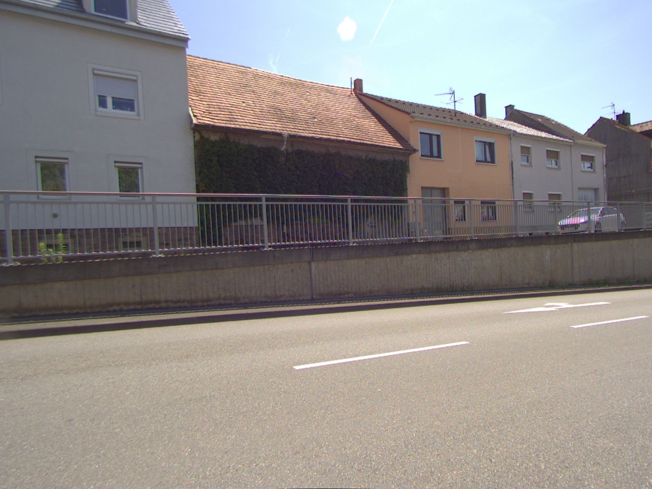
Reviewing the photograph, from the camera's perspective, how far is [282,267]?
9976 mm

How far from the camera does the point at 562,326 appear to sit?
299 inches

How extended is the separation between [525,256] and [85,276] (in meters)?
14.0

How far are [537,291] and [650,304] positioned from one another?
10.0 ft

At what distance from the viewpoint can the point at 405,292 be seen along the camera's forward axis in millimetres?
11547

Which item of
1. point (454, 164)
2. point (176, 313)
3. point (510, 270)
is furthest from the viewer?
point (454, 164)

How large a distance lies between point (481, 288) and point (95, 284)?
1101cm

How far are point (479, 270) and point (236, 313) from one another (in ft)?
29.1

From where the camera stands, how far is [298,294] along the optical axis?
10.2 meters

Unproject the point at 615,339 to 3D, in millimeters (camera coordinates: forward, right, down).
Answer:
(6622, 4807, 1511)

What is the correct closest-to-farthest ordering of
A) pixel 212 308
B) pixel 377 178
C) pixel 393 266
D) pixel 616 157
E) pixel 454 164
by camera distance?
pixel 212 308, pixel 393 266, pixel 377 178, pixel 454 164, pixel 616 157

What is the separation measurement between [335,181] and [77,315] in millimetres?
12785

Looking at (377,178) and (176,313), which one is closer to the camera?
(176,313)

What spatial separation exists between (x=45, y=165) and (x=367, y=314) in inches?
460

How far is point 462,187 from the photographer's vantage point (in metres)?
23.5

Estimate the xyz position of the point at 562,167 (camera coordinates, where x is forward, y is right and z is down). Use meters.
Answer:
(29.44, 17.37, -5.45)

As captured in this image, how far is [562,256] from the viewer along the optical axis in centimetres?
1605

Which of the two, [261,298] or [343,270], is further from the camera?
[343,270]

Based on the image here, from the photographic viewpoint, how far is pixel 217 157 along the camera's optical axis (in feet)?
50.5

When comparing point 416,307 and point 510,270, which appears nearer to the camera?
point 416,307

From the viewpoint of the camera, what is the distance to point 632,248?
62.2ft

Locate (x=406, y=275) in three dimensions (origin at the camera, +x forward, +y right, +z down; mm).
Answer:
(11936, 2380, 876)

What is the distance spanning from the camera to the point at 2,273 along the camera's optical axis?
23.4 feet
